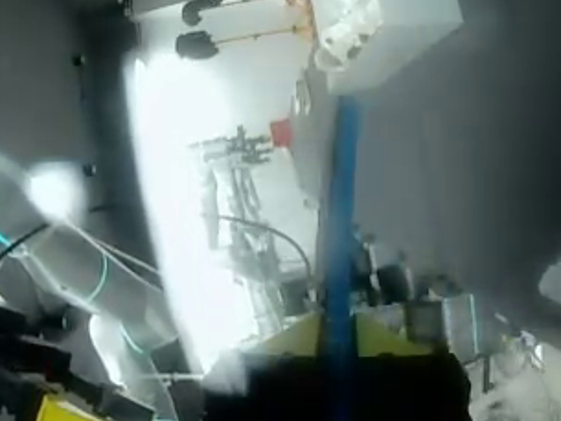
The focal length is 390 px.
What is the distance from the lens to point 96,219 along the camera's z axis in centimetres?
430.7

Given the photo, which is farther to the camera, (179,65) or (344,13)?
(179,65)

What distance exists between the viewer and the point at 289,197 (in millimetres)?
4574

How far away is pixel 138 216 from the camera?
460.7cm

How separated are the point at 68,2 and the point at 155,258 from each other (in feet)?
10.203

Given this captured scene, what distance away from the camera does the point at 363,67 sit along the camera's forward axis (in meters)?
0.550

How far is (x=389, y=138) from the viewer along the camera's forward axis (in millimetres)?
742

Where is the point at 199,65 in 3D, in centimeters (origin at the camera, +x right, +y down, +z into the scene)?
(-105.7, -177.8, 456.1)

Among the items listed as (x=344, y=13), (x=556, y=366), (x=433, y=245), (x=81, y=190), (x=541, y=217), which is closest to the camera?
(x=541, y=217)

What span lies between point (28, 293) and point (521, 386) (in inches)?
136.84

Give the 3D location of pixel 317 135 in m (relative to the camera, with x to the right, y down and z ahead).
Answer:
(0.172, -0.359, 1.824)

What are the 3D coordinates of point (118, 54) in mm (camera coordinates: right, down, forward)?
(-2174, -1942, 4459)

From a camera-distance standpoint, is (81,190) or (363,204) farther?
(81,190)

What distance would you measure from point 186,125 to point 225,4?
165.9cm

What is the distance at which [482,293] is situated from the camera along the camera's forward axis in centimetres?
47.4

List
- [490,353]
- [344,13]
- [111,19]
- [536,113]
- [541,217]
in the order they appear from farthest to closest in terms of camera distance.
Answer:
[111,19] > [490,353] > [344,13] > [541,217] > [536,113]

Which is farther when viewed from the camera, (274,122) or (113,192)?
(113,192)

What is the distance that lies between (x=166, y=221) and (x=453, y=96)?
4.494 meters

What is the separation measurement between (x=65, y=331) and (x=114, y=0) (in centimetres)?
396.9

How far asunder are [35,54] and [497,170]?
147.14 inches

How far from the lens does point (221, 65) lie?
4.555 metres

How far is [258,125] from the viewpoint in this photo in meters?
4.587

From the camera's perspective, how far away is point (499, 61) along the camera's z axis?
320 mm
